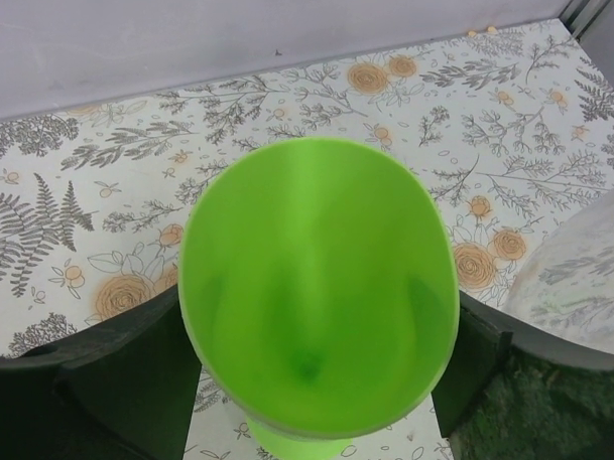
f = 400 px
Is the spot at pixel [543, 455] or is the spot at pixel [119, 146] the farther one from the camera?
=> The spot at pixel [119, 146]
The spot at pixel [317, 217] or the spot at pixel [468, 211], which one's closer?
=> The spot at pixel [317, 217]
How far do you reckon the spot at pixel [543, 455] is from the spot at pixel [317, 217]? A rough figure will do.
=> 4 inches
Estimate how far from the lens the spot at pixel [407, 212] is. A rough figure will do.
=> 5 inches
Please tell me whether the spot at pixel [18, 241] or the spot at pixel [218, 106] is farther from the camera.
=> The spot at pixel [218, 106]
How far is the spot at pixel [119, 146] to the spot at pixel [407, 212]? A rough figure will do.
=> 11 inches
